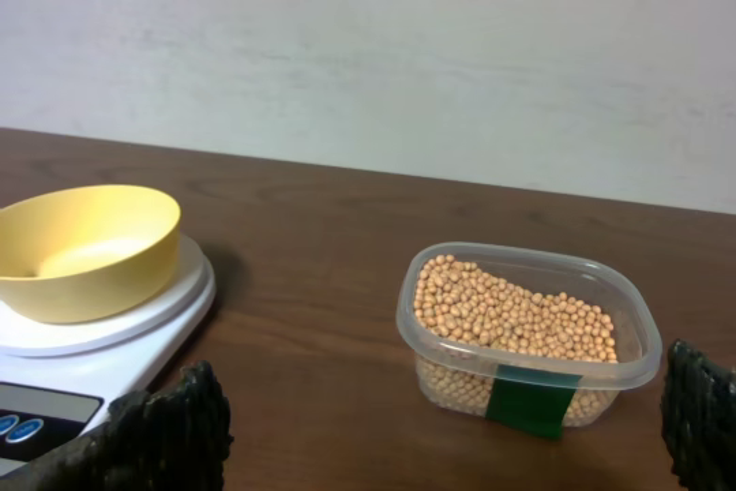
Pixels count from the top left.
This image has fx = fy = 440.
Which is closer to the hand's fingertips, the scale at (71,366) or the bowl at (89,237)?
A: the scale
B: the bowl
A: the scale
